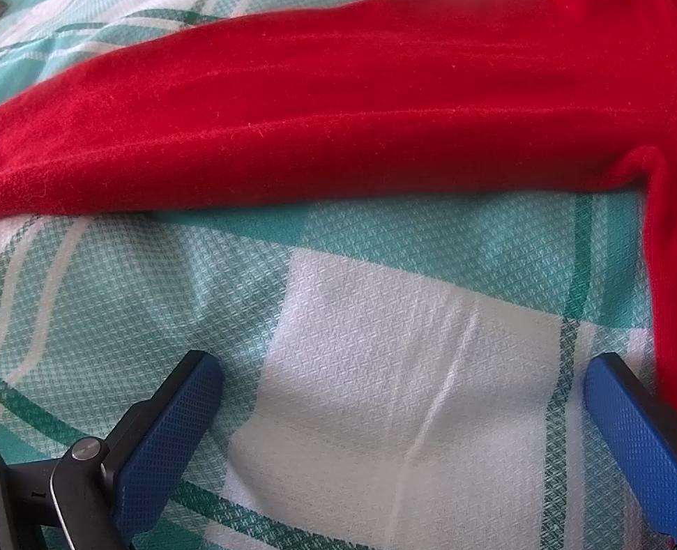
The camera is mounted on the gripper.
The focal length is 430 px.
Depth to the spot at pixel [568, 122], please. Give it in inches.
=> 4.4 inches
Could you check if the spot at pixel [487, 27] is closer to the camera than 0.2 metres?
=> yes
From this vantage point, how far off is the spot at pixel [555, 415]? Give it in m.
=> 0.091 metres
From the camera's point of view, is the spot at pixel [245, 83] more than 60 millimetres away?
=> yes
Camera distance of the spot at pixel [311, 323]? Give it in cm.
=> 10.7 centimetres
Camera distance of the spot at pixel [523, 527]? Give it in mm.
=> 81 millimetres
